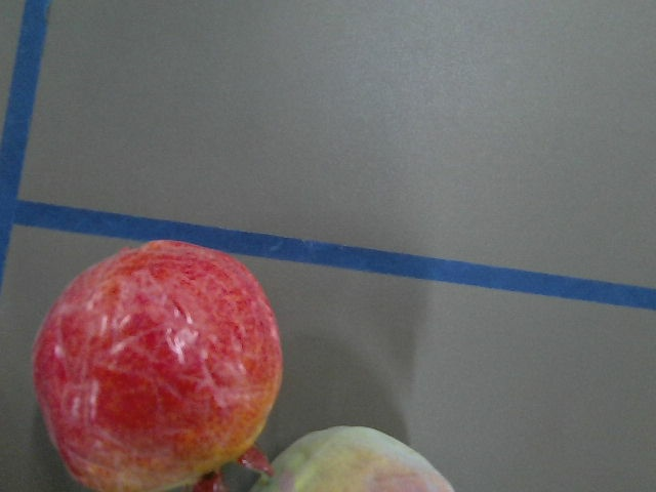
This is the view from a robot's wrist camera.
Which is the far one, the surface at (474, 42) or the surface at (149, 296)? the surface at (474, 42)
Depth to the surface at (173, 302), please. 13 cm
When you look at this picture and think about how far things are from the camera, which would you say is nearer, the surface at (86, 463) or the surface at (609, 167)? the surface at (86, 463)
